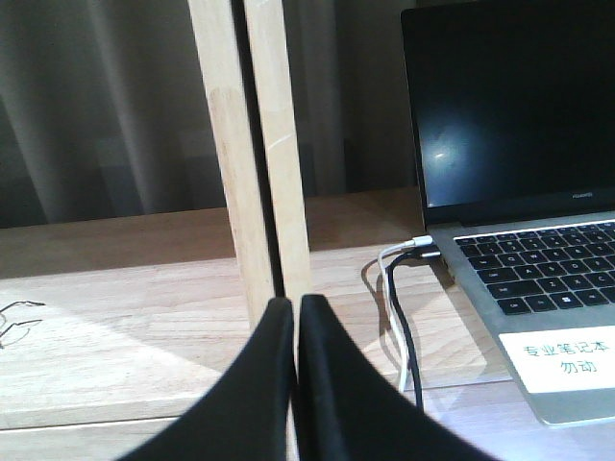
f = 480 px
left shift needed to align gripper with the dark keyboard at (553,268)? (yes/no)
No.

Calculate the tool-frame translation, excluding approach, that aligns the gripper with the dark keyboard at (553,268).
Right 20.9 centimeters and down 11.2 centimeters.

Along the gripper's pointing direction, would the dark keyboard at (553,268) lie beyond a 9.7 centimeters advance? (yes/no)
Yes.

